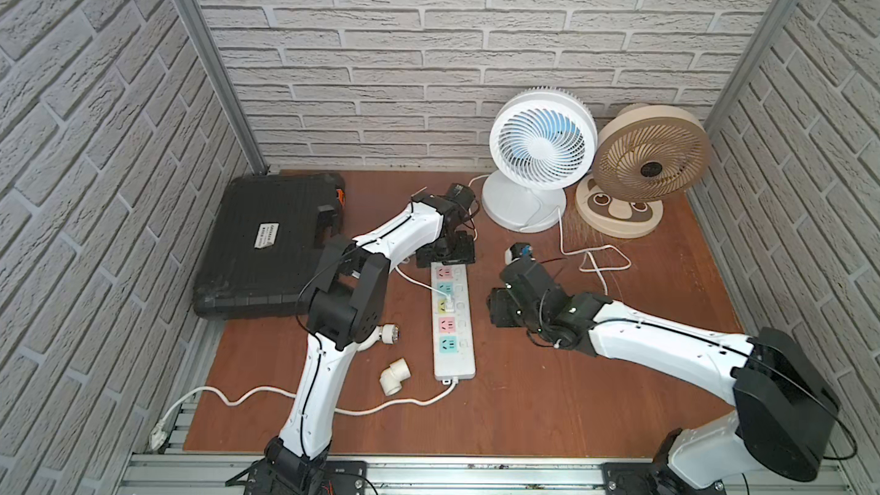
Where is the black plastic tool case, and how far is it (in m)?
(272, 240), 0.983 m
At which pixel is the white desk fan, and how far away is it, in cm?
(542, 139), 90.8 cm
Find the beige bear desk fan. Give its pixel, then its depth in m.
(646, 157), 0.922 m
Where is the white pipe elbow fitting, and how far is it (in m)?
(392, 379), 0.844 m
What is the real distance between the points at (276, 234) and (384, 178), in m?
0.330
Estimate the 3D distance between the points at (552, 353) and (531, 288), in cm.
32.6
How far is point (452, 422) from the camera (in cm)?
82.4
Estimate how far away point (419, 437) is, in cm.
80.8
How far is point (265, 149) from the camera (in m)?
1.219
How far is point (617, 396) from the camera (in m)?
0.855
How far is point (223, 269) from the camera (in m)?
0.938
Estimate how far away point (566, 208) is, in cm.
114.4
